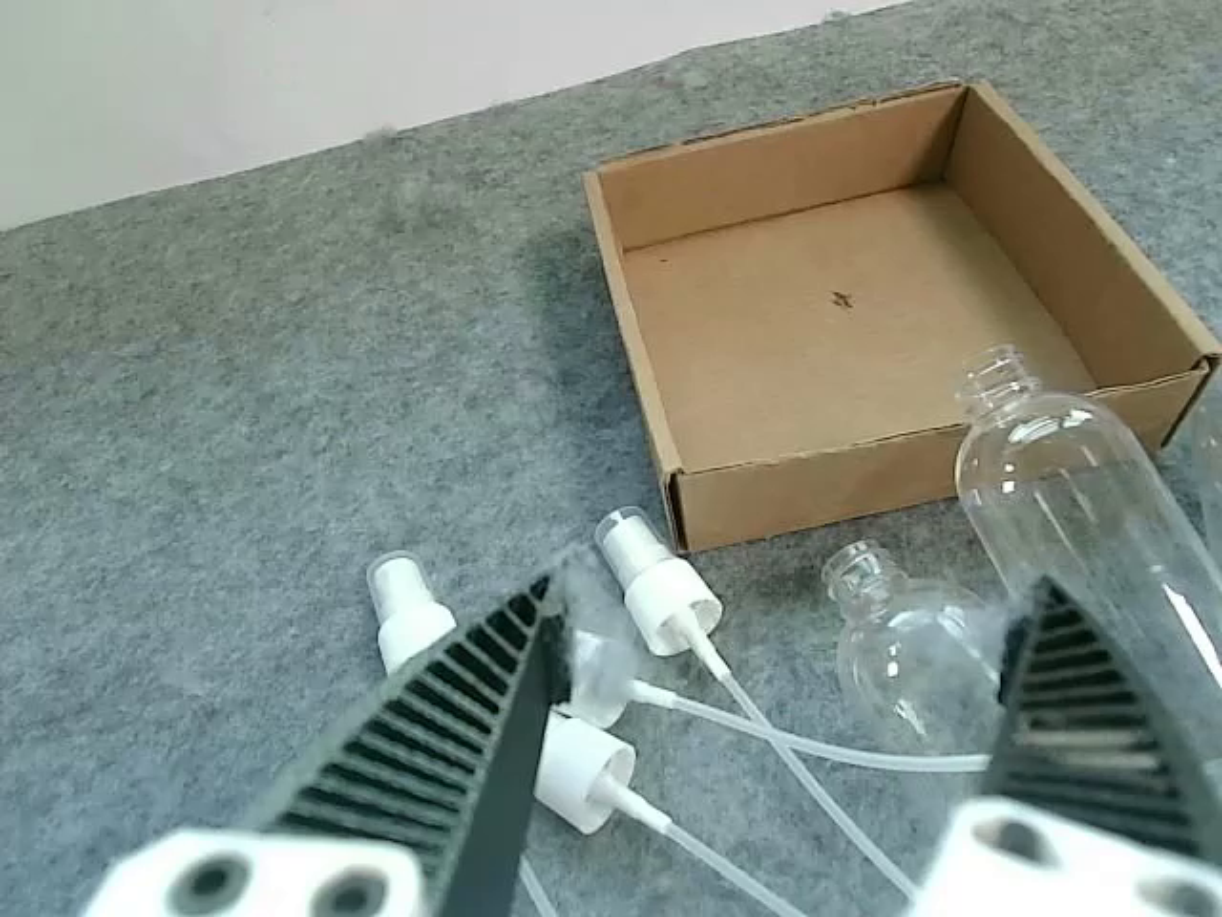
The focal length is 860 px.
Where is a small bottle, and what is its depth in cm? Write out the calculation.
Pixel: (907, 640)
Edge pixels: (896, 752), (916, 579)
Span in pixels = √((916 - 896)² + (752 - 579)²) = 174 px
Actual span ≈ 4.9 cm
Depth = focal length · actual span / span in pixels = 860 · 4.9 / 174 = 24.2 cm
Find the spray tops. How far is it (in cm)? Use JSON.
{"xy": [659, 591], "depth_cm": 23.1}
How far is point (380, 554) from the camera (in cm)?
27.5
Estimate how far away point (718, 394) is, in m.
0.293
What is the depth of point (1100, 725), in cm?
8.6
